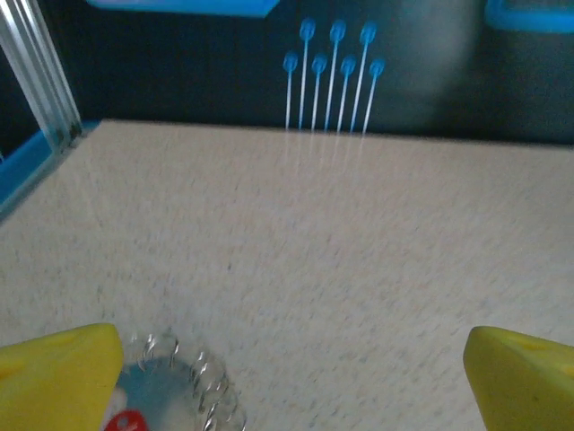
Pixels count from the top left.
Operator: Find the distance between pixel (71, 186) and pixel (570, 202). Use mm. Return JSON.
Robot: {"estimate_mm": 557}
Operator: Find the distance between pixel (197, 97) and pixel (97, 198). Use mm. Return JSON.
Robot: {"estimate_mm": 203}
Operator: Find the distance between pixel (210, 377) and pixel (456, 268). Use mm. Return JSON.
Robot: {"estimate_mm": 224}
Operator: How much distance separates the camera from pixel (197, 97) in mm? Return JSON.
Robot: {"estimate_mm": 483}
Operator: Less than 150 mm from the camera: is that where pixel (456, 268) is? Return JSON.
Robot: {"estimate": false}
Operator: Verify: pixel (54, 82) has smaller depth from the camera than pixel (71, 186). Return JSON.
Robot: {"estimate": false}
